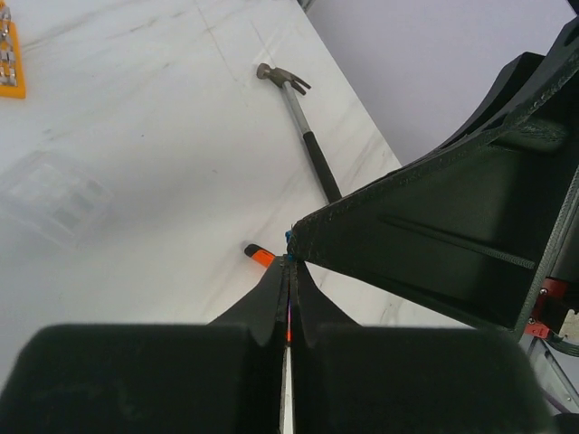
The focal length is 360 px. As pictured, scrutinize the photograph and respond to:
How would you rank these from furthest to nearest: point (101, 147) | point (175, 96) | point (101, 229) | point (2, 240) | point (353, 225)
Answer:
point (175, 96) > point (101, 147) > point (101, 229) > point (2, 240) > point (353, 225)

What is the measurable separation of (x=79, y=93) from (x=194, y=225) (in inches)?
6.15

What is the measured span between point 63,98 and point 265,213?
20.9cm

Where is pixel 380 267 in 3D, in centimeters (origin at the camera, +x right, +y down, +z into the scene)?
(3.3, 1.7, 12.7)

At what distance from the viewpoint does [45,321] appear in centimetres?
22.6

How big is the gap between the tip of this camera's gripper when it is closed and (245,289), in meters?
0.179

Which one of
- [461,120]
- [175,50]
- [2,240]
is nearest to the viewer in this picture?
[2,240]

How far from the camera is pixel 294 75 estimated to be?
0.502m

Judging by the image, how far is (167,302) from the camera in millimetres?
275

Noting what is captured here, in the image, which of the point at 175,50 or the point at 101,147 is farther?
the point at 175,50

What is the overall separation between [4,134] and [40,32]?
0.398 ft

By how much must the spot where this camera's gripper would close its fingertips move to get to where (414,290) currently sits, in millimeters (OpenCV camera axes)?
(50, 7, -27)

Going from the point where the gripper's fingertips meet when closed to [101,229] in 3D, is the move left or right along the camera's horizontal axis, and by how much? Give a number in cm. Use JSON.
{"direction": "left", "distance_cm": 13.9}

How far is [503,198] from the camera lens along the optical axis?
11.4 cm

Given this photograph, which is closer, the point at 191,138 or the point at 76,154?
the point at 76,154

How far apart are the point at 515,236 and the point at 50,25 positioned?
1.347 feet

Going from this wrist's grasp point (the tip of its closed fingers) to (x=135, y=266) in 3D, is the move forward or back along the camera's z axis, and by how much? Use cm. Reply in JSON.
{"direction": "forward", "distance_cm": 12.4}

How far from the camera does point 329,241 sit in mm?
131

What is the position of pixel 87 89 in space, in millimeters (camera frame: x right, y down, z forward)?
(-185, -118, 320)

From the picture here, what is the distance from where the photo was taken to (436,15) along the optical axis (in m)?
0.551

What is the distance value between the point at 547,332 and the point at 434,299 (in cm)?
3.4

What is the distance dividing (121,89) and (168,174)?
0.099 metres

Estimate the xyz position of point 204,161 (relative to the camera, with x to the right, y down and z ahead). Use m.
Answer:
(-0.087, -0.058, 0.359)

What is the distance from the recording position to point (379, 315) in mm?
400

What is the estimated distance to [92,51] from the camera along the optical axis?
342mm

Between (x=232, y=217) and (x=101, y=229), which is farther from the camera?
(x=232, y=217)

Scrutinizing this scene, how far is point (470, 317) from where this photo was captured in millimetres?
115
